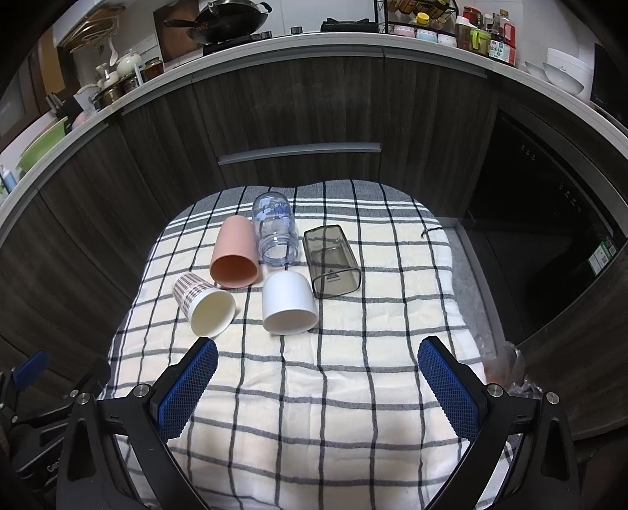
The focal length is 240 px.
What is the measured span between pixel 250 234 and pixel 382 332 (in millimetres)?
247

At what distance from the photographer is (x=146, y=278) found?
1.311 ft

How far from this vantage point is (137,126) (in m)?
0.610

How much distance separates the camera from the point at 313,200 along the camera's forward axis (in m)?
0.486

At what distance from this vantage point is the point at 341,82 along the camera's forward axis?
566 mm

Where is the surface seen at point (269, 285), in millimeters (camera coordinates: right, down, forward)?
(-62, 19, 303)

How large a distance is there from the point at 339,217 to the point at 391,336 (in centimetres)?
24.3

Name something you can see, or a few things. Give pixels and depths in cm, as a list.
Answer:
- cups [289,303]: 27.6 cm
- checked cloth [334,412]: 25.2 cm

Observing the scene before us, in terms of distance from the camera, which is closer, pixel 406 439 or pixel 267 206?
pixel 406 439

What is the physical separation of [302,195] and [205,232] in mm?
218

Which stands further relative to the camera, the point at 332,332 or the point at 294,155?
the point at 294,155

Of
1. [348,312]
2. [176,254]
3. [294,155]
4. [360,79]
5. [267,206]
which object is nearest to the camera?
[348,312]

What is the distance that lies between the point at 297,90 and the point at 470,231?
2.834ft

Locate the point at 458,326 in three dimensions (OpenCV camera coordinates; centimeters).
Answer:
(20.2, 8.1, 29.9)

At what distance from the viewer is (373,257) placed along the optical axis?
1.267 ft

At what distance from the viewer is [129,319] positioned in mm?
344

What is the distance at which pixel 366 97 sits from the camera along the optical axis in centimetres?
60.3

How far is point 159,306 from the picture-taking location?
0.358m
